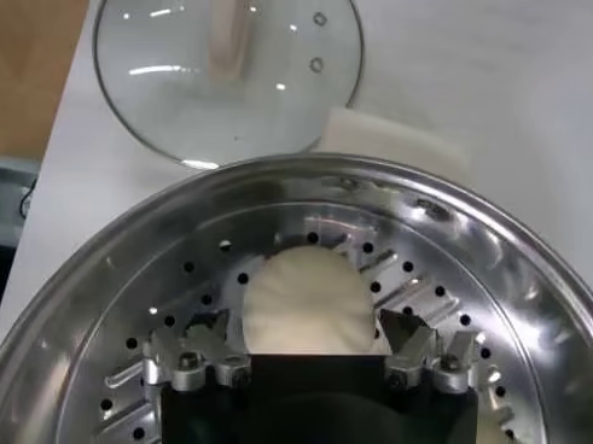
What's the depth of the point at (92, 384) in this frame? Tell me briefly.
Somewhere near 0.222 m.
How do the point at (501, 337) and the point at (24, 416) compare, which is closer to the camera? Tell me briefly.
The point at (24, 416).
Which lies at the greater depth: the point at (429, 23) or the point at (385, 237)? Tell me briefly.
The point at (429, 23) is deeper.
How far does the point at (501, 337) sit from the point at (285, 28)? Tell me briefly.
About 0.362 m, straight-line.
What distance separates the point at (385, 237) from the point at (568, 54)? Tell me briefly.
Somewhere around 0.382 m.
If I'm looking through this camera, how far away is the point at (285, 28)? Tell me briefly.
The point at (285, 28) sits about 0.426 m away.
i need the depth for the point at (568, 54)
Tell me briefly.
0.454 m or so.
